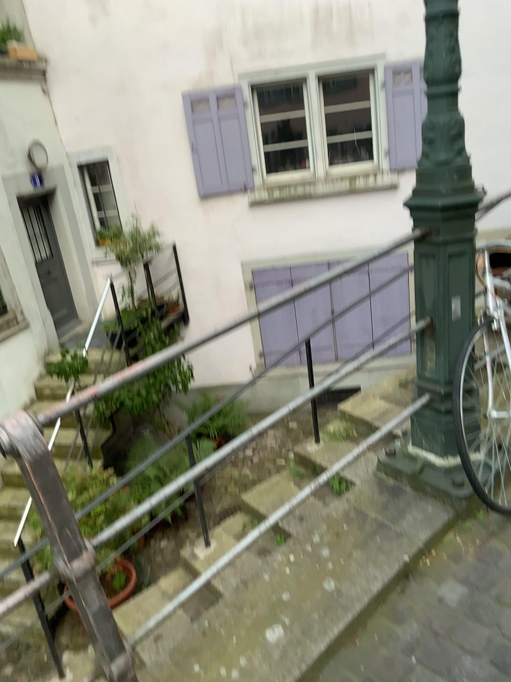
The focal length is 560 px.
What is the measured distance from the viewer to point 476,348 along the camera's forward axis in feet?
6.72

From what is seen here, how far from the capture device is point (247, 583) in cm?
184

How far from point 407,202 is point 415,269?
23 cm

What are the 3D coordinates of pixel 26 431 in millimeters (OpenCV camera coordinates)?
(-433, 174, 1062)

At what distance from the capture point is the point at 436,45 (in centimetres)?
168

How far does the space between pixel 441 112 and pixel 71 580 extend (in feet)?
5.38

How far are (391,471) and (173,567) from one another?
221 cm

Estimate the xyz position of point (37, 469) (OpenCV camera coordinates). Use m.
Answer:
(-0.42, 0.25, 1.09)

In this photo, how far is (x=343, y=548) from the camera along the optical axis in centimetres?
191

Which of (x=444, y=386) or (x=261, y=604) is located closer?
(x=261, y=604)

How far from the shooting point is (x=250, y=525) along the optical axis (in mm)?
3812

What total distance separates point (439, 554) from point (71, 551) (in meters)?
1.25

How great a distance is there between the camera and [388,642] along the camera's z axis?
1.62 meters

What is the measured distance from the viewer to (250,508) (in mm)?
3922

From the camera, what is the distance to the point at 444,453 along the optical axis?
2090 millimetres

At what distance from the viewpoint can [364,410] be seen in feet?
14.7

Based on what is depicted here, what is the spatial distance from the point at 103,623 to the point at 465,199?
155 centimetres

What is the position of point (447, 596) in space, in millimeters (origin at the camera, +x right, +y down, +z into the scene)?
(584, 789, 1729)

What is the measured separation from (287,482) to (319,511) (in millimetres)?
1930
